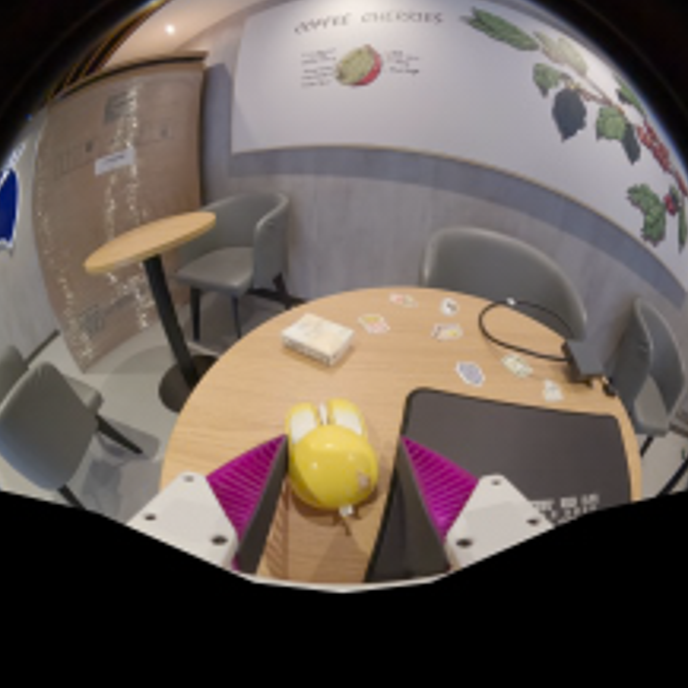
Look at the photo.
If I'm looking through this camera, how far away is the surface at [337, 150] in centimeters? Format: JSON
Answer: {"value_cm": 111.5}
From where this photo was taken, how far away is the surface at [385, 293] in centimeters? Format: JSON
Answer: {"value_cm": 41.7}
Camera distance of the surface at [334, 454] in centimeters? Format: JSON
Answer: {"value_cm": 14.7}
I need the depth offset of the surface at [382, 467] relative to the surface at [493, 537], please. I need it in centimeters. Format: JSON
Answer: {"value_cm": 14.0}
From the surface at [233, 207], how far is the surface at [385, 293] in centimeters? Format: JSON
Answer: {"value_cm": 145.3}
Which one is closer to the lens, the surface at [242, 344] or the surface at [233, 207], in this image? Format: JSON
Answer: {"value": "surface at [242, 344]"}
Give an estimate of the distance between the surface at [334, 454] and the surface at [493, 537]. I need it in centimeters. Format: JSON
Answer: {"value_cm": 10.1}
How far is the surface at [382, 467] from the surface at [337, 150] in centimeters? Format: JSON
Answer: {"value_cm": 138.6}
